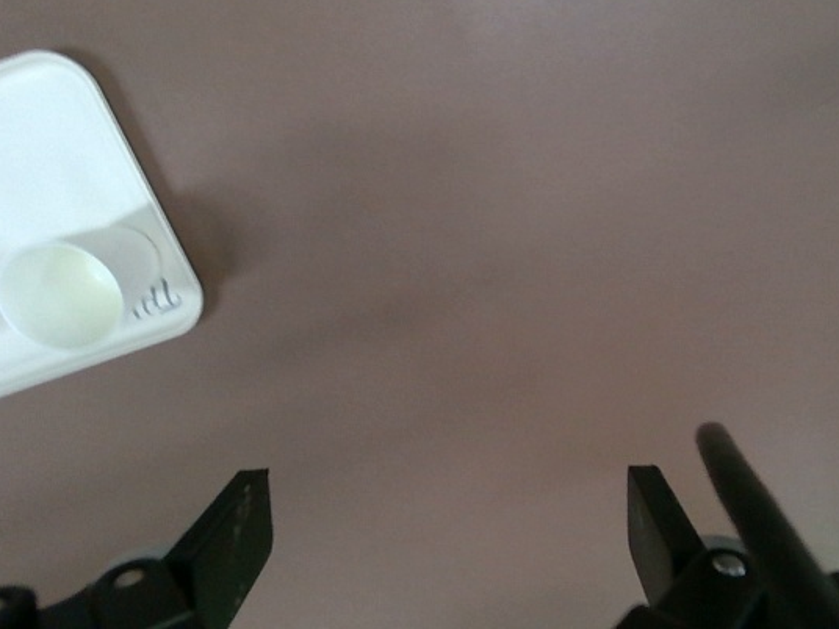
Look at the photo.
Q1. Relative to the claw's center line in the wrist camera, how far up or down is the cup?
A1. Up: 0.8 cm.

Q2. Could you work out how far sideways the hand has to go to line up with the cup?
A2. Left: 27.1 cm.

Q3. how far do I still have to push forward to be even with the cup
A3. Approximately 24.5 cm.

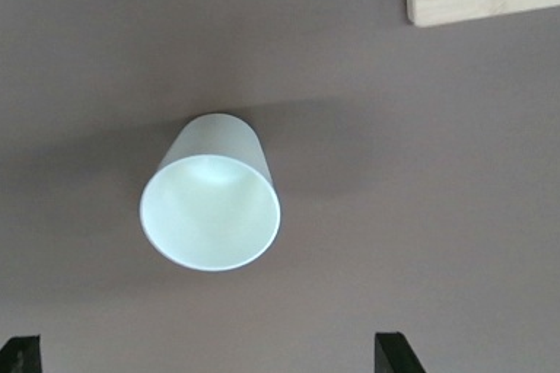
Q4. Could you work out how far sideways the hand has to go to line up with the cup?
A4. Right: 0.7 cm.

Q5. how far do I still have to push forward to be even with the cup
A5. Approximately 19.6 cm.

